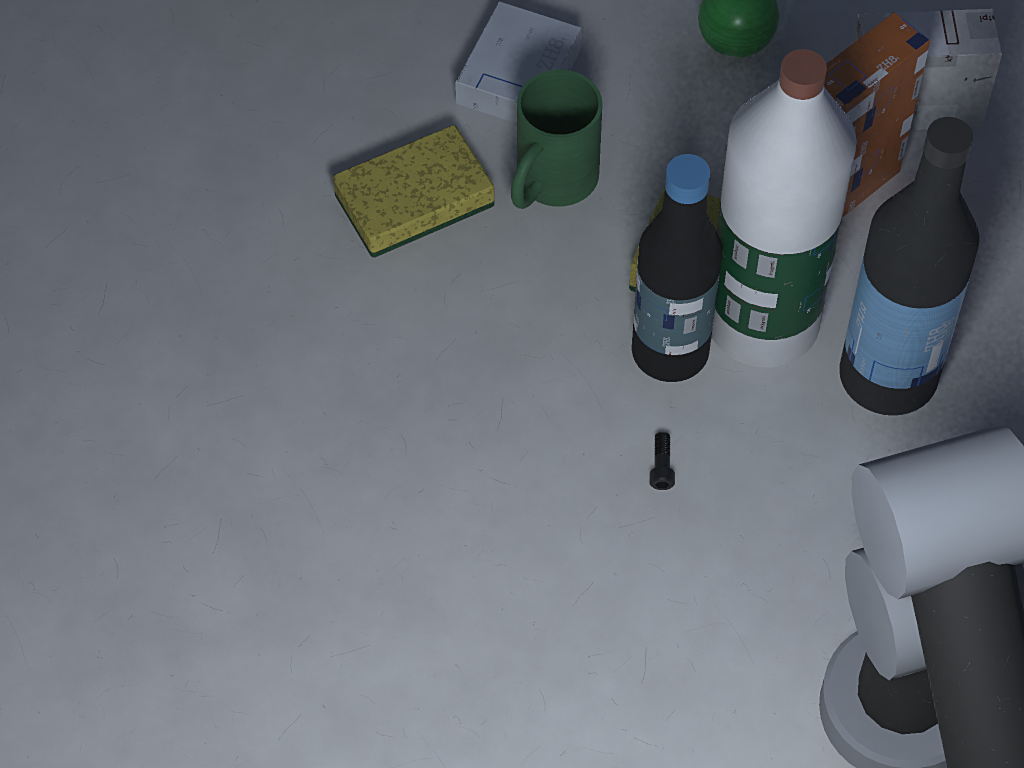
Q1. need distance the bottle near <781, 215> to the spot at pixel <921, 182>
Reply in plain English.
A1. About 0.3 ft.

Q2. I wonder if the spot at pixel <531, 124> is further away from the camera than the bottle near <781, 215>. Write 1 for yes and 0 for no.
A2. 1

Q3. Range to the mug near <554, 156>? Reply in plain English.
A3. The depth is 5.9 ft.

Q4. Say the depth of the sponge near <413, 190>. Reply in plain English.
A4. Maybe 6.1 ft.

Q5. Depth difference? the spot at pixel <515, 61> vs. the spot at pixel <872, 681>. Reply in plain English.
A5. About 1.1 ft.

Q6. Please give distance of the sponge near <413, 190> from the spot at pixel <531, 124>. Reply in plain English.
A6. That's roughly 0.4 ft.

